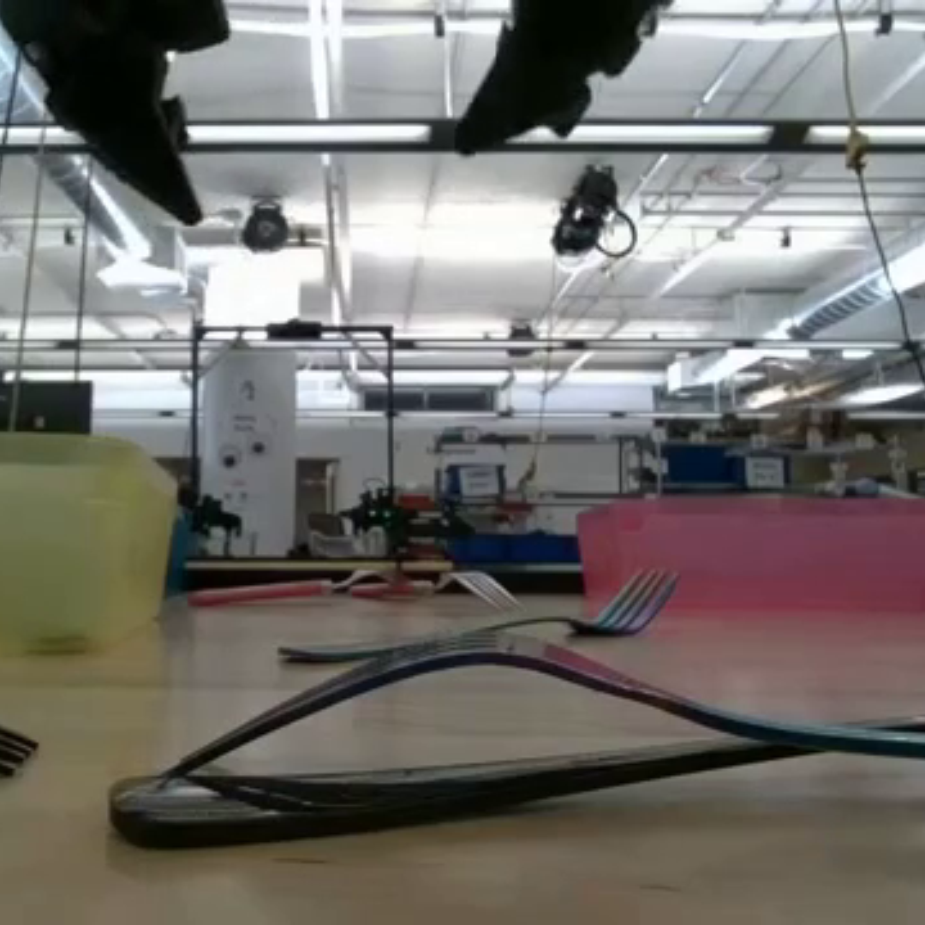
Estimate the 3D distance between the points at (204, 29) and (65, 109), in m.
0.11
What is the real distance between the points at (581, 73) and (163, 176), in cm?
21.7
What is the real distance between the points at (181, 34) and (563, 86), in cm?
22.2
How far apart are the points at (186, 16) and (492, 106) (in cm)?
18.3
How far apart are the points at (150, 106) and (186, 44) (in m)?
0.08
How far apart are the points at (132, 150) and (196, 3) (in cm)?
8.9
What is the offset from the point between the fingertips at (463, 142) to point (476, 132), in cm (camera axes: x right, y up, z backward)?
0.5, 0.0, 1.3
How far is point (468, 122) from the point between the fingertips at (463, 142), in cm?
1.4
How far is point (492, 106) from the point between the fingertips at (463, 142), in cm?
2.3
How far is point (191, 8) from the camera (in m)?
0.46
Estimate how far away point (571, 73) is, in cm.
39.5
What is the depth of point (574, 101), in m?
0.44
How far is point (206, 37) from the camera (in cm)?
48.5
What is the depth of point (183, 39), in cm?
48.2
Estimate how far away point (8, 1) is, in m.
0.37
